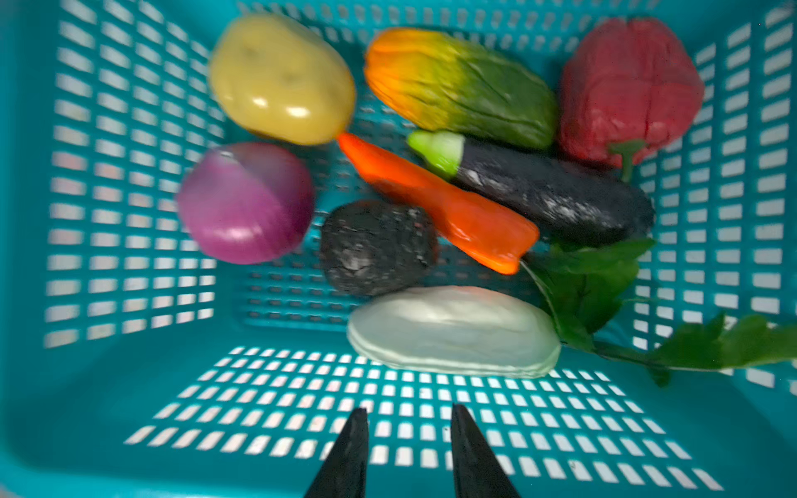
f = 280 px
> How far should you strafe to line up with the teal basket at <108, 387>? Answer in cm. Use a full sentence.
The lateral move that lines the hand up with the teal basket at <108, 387> is 14.0 centimetres to the left.
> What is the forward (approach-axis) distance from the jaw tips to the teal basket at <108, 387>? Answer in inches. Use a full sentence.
Along where the gripper points, the separation between its tips and the teal basket at <108, 387> is 1.3 inches.
